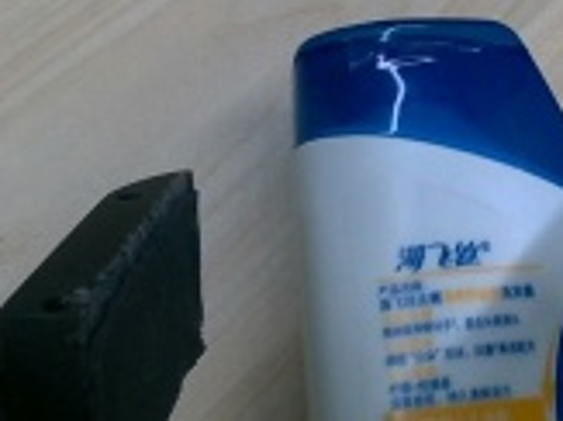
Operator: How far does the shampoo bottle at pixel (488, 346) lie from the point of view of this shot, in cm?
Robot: 11
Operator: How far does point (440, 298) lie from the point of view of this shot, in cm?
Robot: 11
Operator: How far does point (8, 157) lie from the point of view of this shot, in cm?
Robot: 16
